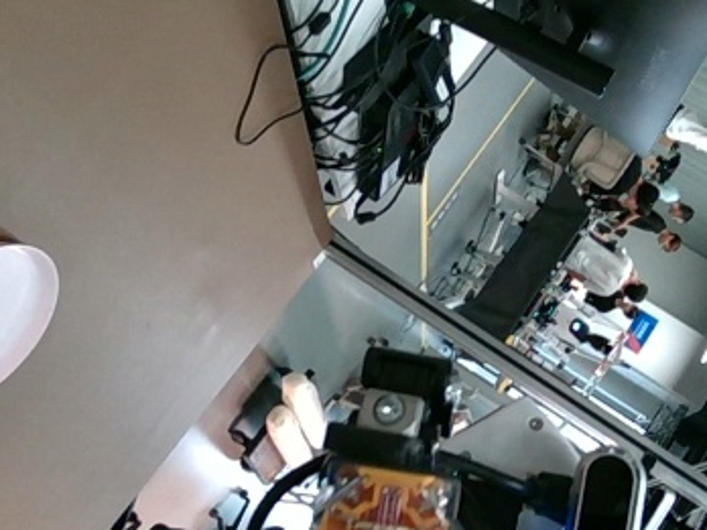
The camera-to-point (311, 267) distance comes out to 148.8 cm.
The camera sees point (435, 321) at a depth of 136.9 cm.
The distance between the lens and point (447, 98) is 131.6 cm.
